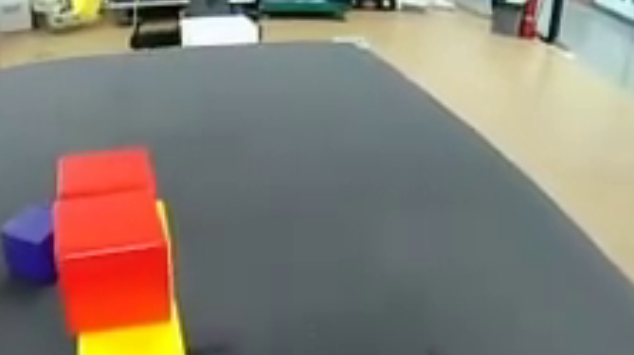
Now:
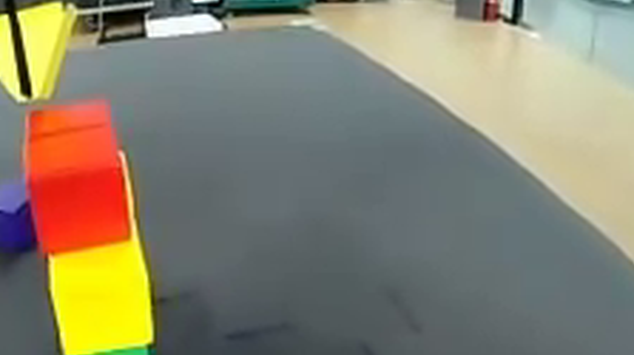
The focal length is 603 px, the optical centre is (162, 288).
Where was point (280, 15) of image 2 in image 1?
[316, 23]
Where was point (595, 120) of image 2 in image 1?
[626, 147]
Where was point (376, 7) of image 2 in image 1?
[412, 16]
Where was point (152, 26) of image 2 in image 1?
[186, 26]
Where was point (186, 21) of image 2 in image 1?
[222, 23]
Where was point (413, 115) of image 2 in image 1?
[457, 151]
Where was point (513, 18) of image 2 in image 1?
[548, 37]
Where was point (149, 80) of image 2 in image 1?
[185, 95]
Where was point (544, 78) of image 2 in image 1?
[577, 101]
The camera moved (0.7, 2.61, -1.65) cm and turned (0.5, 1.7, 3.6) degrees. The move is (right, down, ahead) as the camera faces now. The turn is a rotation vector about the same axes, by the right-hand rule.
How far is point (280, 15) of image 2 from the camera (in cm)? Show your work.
In image 1: (316, 23)
Lens distortion: too large to triangulate
Depth by eye ~ 371.4 cm
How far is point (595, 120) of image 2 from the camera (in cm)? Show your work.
In image 1: (626, 147)
Lens distortion: too large to triangulate
Depth by eye ~ 226.9 cm
